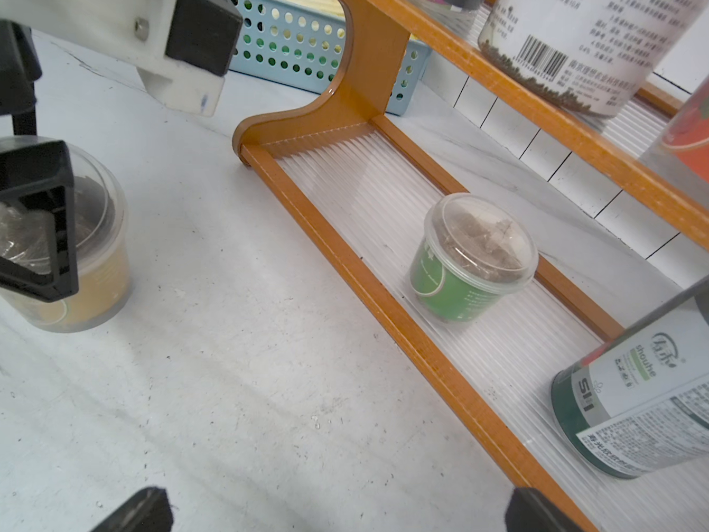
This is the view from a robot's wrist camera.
Q1. If you want to line up with the green cup at x=477, y=257, is it a left or a right move?
(a) right
(b) left
A1. a

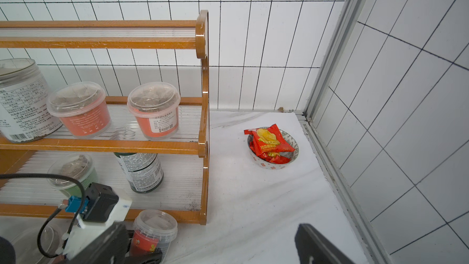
Q2. If you want to line up with the white-lidded jar at x=154, y=99, is it a left or a right move?
(a) left
(b) right
A2. a

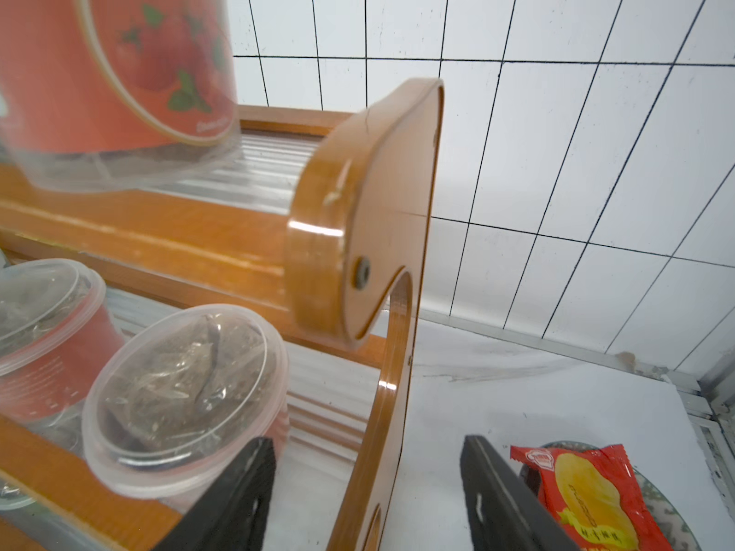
Q3. If you want to line up with the red packet at x=589, y=490, is it a left or a right move?
(a) right
(b) left
A3. a

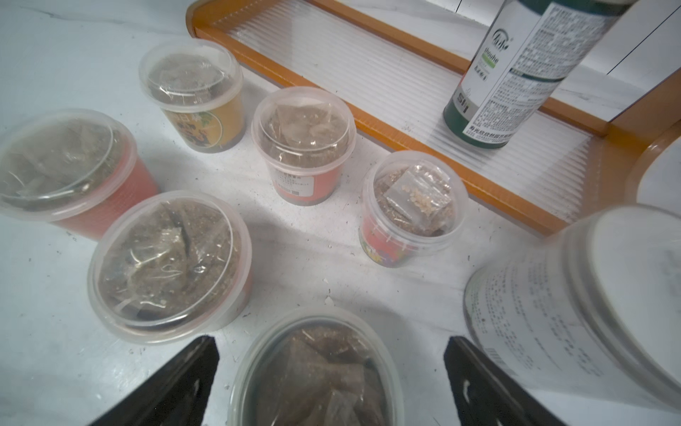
Q4. If you want to line up with the printed label at x=299, y=185, is it a left or a right move?
(a) left
(b) right
A4. a

